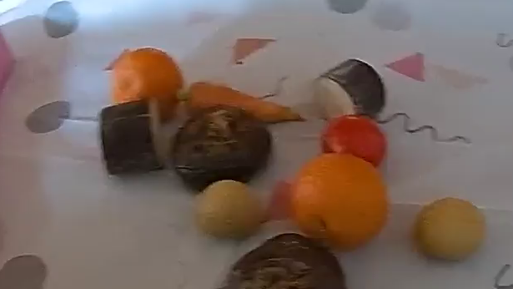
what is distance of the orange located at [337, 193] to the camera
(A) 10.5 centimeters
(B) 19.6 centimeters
(B)

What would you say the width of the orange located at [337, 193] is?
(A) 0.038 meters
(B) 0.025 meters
(A)

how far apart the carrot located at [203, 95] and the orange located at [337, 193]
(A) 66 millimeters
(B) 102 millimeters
(B)

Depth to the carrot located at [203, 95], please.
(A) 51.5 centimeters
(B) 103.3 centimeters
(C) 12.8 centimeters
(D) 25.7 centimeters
(D)

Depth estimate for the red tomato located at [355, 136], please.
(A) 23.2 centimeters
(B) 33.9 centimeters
(A)

